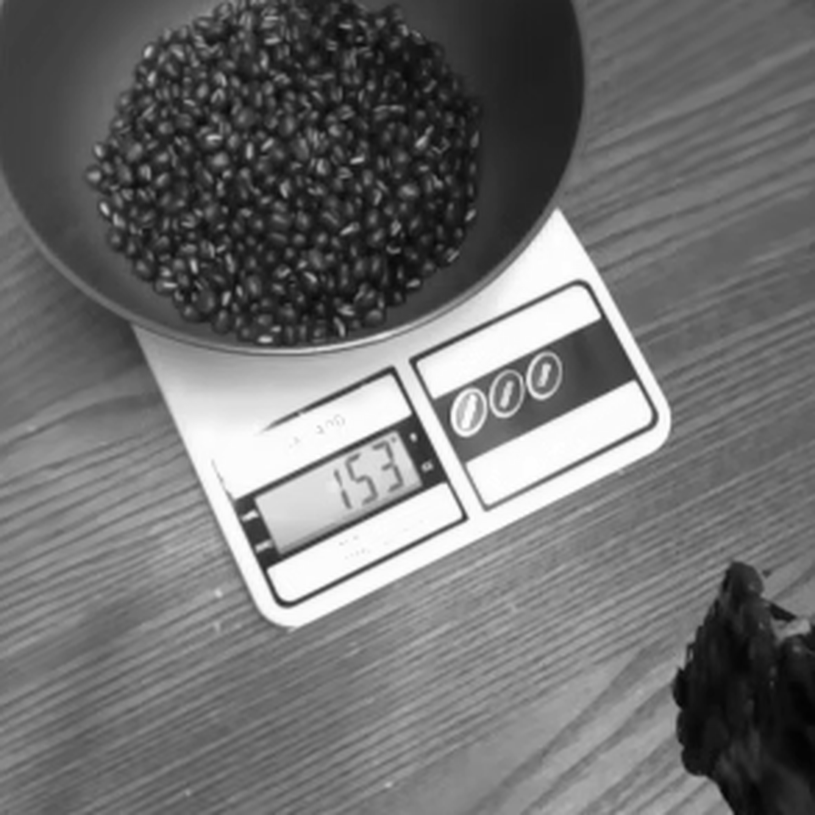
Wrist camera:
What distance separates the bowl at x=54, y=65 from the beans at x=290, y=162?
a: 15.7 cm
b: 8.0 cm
b
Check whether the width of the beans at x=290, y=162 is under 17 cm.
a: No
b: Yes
b
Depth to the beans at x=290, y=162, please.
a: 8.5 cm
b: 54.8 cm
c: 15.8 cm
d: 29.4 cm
d
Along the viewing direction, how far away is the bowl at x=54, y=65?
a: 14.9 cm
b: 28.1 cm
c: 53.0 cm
b
